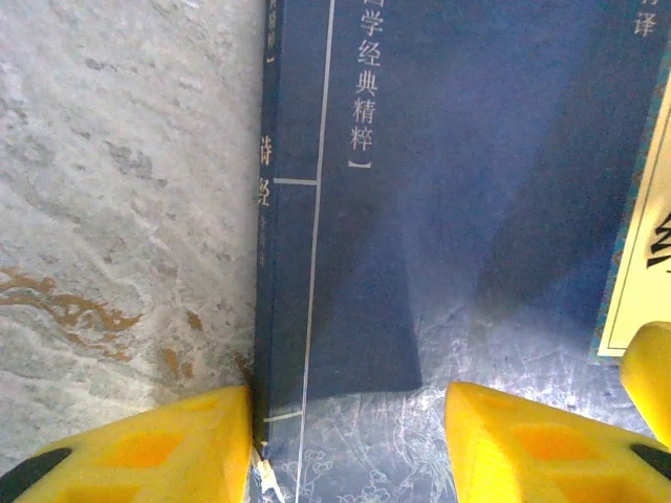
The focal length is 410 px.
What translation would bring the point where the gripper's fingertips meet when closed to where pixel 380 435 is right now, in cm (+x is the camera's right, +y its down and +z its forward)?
(0.8, 0.9, 0.6)

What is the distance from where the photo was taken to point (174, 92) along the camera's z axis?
0.073 meters

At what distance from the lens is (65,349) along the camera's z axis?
74mm

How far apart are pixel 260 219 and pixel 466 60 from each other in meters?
0.052

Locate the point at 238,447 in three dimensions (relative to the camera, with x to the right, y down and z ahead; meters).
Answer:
(-0.021, 0.040, 0.083)

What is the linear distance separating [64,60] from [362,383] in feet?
0.270

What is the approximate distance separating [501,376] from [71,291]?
0.097 m

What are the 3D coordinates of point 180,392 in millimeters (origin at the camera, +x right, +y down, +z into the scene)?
(-33, 29, 86)

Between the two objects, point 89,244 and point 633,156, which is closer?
point 89,244

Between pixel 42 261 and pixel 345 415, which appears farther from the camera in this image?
pixel 345 415

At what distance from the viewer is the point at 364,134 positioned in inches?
3.14

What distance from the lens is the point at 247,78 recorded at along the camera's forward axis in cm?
7.8

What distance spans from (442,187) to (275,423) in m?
0.062

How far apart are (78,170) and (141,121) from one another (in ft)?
0.044

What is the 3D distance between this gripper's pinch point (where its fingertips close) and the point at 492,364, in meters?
0.038

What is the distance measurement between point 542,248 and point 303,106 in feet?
0.210

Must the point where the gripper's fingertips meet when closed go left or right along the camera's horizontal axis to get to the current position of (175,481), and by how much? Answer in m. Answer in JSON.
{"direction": "left", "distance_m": 0.024}

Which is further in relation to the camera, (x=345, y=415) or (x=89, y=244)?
(x=345, y=415)

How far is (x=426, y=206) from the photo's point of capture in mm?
87

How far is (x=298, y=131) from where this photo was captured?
7.6cm

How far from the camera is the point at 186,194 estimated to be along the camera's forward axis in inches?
3.05

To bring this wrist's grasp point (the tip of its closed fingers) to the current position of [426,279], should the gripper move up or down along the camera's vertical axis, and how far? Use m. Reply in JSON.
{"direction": "up", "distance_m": 0.029}

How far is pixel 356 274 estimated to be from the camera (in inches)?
3.38

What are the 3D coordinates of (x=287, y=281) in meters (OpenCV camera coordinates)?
(-0.011, 0.006, 0.082)

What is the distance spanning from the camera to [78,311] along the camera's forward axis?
0.073 metres
